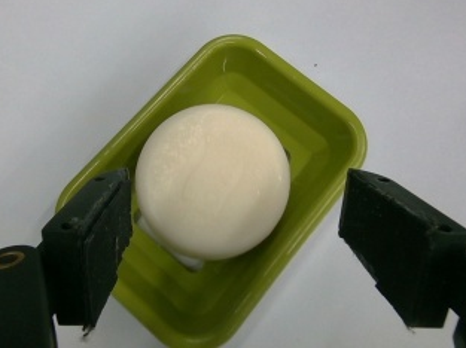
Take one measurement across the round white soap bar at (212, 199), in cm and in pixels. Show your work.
Physical span: about 6.4 cm
Endpoints: (212, 104), (212, 259)
Span in pixels = 259 - 104 = 155 px
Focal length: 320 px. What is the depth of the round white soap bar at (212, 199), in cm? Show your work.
Depth = focal length * physical span / span in pixels = 320 * 6.4 / 155 = 13.2 cm
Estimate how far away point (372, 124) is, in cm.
18.9
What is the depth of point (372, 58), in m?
0.20
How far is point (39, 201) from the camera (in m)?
0.17
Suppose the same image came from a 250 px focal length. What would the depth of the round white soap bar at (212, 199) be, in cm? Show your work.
Depth = focal length * physical span / span in pixels = 250 * 6.4 / 155 = 10.3 cm
